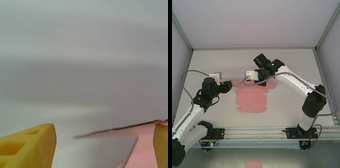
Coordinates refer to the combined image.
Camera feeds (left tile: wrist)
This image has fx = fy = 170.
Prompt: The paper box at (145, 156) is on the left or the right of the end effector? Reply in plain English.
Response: The paper box at (145, 156) is positioned to the gripper's right.

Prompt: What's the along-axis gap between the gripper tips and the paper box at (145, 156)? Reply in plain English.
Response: The paper box at (145, 156) lies ahead of the gripper tips, along the gripper axis, by 12.1 cm.

